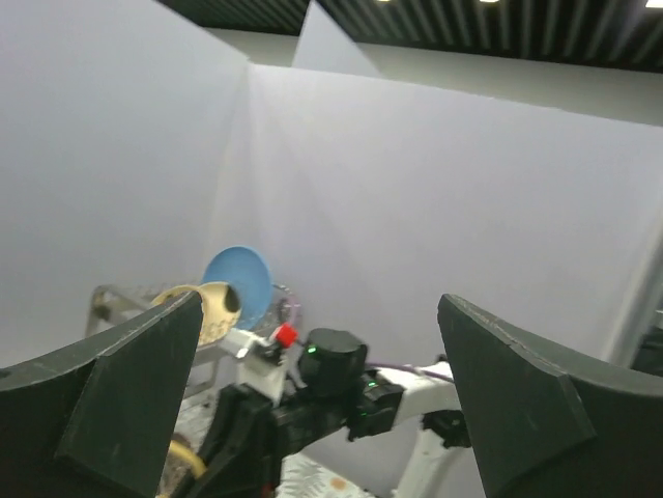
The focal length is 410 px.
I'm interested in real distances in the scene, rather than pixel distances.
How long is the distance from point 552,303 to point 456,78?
11.907 ft

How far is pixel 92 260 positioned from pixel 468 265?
85.1 cm

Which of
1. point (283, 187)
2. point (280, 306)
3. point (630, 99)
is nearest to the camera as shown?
point (280, 306)

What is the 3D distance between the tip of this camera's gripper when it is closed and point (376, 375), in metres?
0.41

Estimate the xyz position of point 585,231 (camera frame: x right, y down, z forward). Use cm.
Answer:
(52.0, -4.1, 79.7)

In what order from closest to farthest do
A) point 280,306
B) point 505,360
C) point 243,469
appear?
point 505,360, point 243,469, point 280,306

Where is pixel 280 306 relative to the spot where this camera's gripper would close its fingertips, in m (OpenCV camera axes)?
(-0.104, 0.113, 0.845)

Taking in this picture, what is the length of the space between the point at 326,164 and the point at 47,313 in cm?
72.3

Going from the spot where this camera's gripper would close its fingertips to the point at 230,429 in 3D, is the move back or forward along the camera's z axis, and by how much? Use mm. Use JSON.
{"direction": "forward", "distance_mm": 234}

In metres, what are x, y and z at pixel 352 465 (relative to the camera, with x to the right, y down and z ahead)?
(0.076, 0.546, 1.039)

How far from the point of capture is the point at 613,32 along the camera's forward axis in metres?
2.83

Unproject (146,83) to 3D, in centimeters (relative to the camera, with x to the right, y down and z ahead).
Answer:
(-40.1, -38.3, 91.4)

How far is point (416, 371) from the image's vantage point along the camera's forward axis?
1.878 feet

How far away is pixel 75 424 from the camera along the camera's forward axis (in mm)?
75

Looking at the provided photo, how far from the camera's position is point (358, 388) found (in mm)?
469

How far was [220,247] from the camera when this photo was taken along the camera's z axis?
1197mm

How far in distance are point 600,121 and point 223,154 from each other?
3.007 feet

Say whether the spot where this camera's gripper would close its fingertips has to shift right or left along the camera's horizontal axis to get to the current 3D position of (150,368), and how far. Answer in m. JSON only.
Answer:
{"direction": "left", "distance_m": 0.044}

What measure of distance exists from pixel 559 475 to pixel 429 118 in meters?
0.93

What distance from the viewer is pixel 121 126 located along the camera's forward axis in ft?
2.94

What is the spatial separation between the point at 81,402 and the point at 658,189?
0.96 meters

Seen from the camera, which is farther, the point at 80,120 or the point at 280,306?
the point at 280,306

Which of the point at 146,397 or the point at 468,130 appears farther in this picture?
the point at 468,130

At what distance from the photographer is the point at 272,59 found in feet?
13.69

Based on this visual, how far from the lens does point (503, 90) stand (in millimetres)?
3708

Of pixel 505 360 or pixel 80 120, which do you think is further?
pixel 80 120

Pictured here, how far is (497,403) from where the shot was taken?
0.10 m
